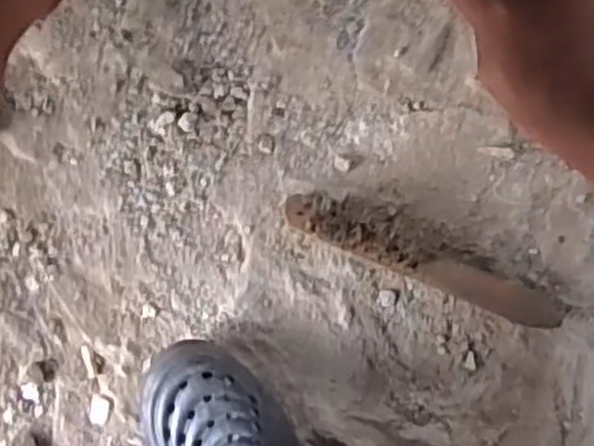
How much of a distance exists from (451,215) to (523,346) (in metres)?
0.12

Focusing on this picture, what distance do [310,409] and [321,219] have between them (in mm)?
168

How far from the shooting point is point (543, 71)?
36.9cm

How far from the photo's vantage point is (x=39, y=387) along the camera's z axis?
74.4 cm

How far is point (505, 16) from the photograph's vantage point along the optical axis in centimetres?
36.8

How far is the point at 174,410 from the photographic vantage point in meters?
0.67

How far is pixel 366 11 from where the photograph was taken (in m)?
0.66

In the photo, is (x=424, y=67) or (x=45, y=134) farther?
(x=45, y=134)

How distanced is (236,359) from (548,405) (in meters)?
0.26

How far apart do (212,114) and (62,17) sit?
15.2cm

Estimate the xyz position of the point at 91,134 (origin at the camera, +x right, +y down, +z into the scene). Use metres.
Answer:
(-0.180, -0.078, 0.718)

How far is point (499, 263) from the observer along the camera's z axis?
659 millimetres

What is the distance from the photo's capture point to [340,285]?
2.239 ft

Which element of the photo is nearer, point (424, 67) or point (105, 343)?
point (424, 67)

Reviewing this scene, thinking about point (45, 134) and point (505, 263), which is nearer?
point (505, 263)

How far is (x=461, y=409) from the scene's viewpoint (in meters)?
0.67

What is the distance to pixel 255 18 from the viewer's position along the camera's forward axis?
26.80 inches

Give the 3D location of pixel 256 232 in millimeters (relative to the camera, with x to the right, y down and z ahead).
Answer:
(-35, 8, 694)

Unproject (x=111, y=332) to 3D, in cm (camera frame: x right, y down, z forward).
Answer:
(-16.4, 9.8, 72.8)

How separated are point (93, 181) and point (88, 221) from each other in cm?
3.6

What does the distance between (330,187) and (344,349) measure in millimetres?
138
